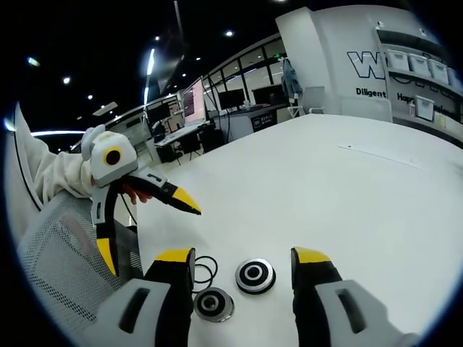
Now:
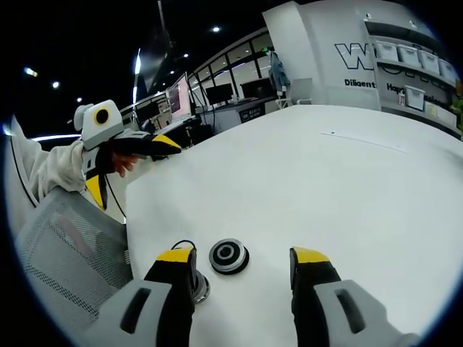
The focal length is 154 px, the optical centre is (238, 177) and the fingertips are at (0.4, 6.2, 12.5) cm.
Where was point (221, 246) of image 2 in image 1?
[248, 266]
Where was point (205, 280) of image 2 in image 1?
[230, 299]
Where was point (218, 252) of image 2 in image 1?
[245, 272]
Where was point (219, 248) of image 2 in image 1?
[246, 268]
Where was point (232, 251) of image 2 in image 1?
[260, 272]
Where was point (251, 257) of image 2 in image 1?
[277, 277]
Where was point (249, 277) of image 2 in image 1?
[274, 297]
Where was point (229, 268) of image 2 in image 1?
[256, 289]
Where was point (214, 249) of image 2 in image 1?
[241, 268]
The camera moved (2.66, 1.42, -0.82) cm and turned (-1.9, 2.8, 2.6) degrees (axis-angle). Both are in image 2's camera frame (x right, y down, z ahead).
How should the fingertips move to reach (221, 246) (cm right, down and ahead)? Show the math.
Match in image 1: (248, 266)
Lens distortion: too large to triangulate
Depth ≈ 15.9 cm
Right of the camera ≈ -1.9 cm
Down from the camera ≈ 7.7 cm
Offset = (right, down, depth) - fingertips = (-1.9, 7.7, 15.9) - (0.4, 6.2, 12.5) = (-2.3, 1.5, 3.4) cm
Between the fingers? no
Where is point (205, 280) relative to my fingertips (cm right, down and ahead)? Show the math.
Match in image 1: (230, 299)
Lens distortion: too large to triangulate
Depth ≈ 13.4 cm
Right of the camera ≈ -3.5 cm
Down from the camera ≈ 10.8 cm
Offset = (right, down, depth) - fingertips = (-3.5, 10.8, 13.4) - (0.4, 6.2, 12.5) = (-3.9, 4.6, 0.9) cm
Between the fingers? no
